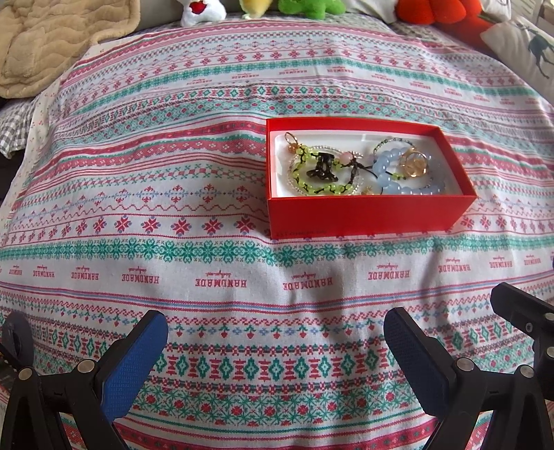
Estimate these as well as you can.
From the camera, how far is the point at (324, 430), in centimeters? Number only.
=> 13.7
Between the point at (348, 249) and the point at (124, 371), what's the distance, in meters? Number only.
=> 0.185
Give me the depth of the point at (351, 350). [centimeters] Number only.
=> 17.4
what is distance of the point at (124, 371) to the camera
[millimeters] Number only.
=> 68
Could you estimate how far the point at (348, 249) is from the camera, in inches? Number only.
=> 8.2
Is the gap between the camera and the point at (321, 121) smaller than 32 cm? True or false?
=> true
